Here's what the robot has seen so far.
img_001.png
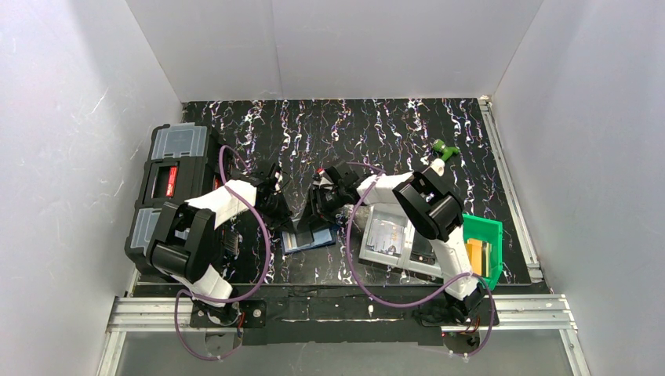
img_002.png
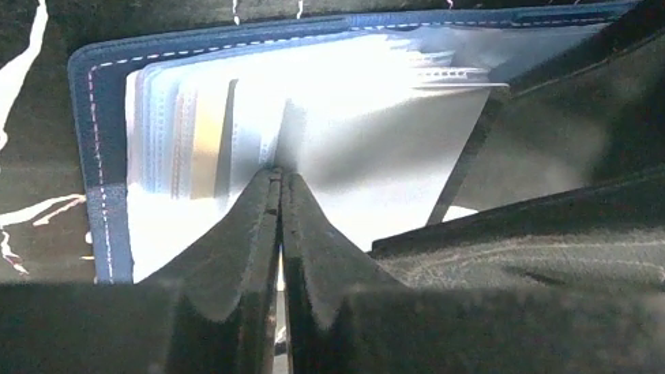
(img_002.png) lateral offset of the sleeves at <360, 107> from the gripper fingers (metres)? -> To be in line with the sleeves at <360, 107>, the fingertips should slide 0.020 m right.
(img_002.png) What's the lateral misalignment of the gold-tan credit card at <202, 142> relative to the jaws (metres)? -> Lining my fingers up with the gold-tan credit card at <202, 142> takes a sideways move of 0.017 m left.
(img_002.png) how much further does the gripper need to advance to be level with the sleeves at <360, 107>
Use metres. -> Depth-wise, along the approach, the sleeves at <360, 107> lies in front of the fingers by 0.010 m.
